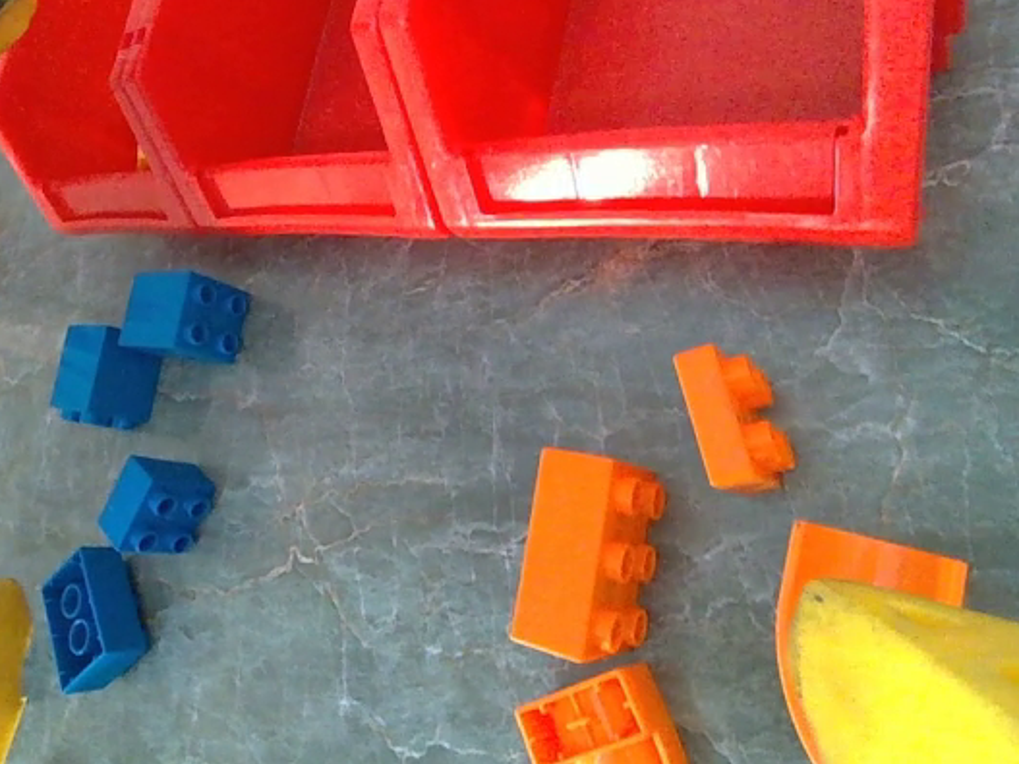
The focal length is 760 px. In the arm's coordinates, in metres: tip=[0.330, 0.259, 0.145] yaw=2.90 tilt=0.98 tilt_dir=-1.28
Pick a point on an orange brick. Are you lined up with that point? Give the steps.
Orange brick: at (600, 735)
Going straight down, the gripper lands at: (713, 608)
Gap right in the image ~ -0.026 m
Gap up in the image ~ -0.029 m
Image right, in the arm's axes = (cos(yaw), sin(yaw)) = (cos(2.90), sin(2.90)) = (-0.971, 0.239)
Image up, in the arm's axes = (-sin(yaw), cos(yaw)) = (-0.239, -0.971)
Move = gap right * image right + gap up * image up = -0.026 * (-0.971, 0.239) + (-0.029) * (-0.239, -0.971) = (0.032, 0.022) m
Goal = tip + move = (0.330, 0.259) + (0.032, 0.022) = (0.362, 0.281) m
Distance to move = sqrt(0.032**2 + 0.022**2) = 0.039 m
Lined up (within 0.02 m)? 0.039 >= 0.02, so no
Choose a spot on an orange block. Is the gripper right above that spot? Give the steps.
Orange block: at (590, 559)
Going straight down, the gripper lands at: (713, 608)
Gap right in the image ~ -0.017 m
Gap up in the image ~ 0.011 m
Image right, in the arm's axes = (cos(yaw), sin(yaw)) = (cos(2.90), sin(2.90)) = (-0.971, 0.239)
Image up, in the arm's axes = (-sin(yaw), cos(yaw)) = (-0.239, -0.971)
Move = gap right * image right + gap up * image up = -0.017 * (-0.971, 0.239) + 0.011 * (-0.239, -0.971) = (0.014, -0.015) m
Goal = tip + move = (0.330, 0.259) + (0.014, -0.015) = (0.344, 0.244) m
Distance to move = sqrt(0.014**2 + (-0.015)**2) = 0.021 m
Lined up (within 0.02 m)? 0.021 >= 0.02, so no
